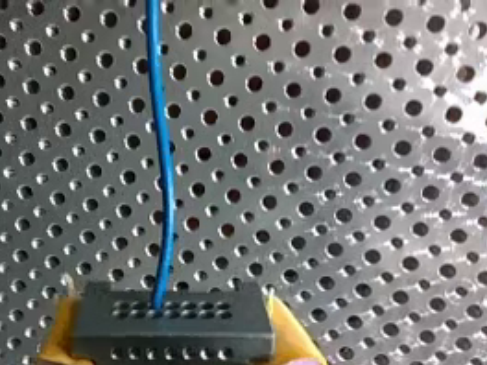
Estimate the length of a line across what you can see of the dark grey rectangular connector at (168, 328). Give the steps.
True size ≈ 4.0 cm
Edge pixels: (74, 327), (272, 330)
Apparent size = √((272 − 74)² + (330 − 327)²) = 198 px
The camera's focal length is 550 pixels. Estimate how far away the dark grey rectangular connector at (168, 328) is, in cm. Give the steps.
Distance from the camera = focal length × true size / apparent size = 550 × 4.0 / 198 = 11.1 cm
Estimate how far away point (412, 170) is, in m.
0.293
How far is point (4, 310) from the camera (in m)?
0.351
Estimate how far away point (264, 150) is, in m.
0.299
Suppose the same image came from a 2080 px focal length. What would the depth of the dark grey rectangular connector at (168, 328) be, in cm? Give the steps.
Distance from the camera = focal length × true size / apparent size = 2080 × 4.0 / 198 = 42.0 cm
